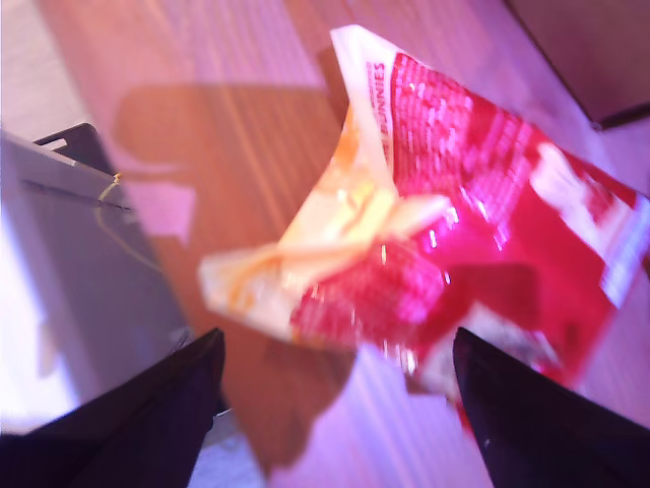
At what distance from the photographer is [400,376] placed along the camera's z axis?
7.30 inches

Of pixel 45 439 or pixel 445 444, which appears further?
pixel 445 444

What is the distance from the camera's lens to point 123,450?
0.081 metres

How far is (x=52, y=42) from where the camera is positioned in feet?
0.586

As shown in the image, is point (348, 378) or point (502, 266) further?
point (348, 378)

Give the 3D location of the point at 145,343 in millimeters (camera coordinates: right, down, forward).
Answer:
(-72, 38, 179)

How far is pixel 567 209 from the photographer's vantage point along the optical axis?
14.4 centimetres

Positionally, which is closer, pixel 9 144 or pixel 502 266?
pixel 502 266

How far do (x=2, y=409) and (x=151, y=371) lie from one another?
0.397ft

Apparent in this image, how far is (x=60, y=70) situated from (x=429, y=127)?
14.4cm

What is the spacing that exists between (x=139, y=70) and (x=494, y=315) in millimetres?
159

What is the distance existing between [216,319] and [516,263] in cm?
11.2

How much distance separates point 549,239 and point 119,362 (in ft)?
0.530

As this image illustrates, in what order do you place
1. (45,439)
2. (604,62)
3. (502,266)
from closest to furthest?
(45,439) < (502,266) < (604,62)

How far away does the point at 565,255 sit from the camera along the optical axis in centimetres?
14.6

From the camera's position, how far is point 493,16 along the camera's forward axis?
0.185 metres

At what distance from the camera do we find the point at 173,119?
181mm

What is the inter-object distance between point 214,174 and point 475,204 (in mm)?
100

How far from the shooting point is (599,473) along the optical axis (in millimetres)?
72

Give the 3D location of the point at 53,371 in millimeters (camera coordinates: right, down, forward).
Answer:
(-107, 48, 178)

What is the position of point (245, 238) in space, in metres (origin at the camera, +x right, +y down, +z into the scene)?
(-0.034, -0.003, 0.182)

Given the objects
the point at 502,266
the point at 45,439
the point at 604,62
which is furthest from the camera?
the point at 604,62

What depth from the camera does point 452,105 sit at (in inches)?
5.58
